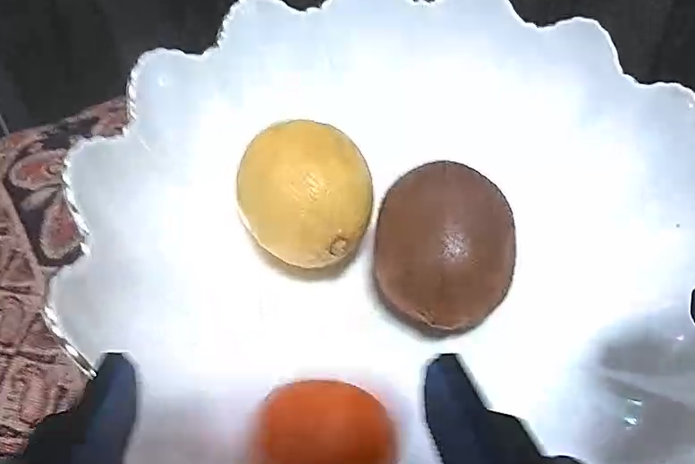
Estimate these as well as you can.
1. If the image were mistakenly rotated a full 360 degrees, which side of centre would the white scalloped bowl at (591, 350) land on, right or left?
Right
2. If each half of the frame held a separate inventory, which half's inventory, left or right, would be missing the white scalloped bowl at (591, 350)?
Left
